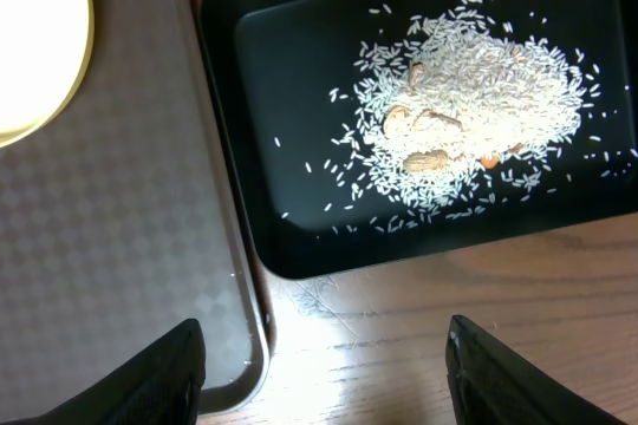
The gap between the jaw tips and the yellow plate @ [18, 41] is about 0.307 metres.
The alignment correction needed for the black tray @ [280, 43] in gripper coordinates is 0.026 metres to the left and 0.067 metres up.
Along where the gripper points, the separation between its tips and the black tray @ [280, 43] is 0.208 metres.
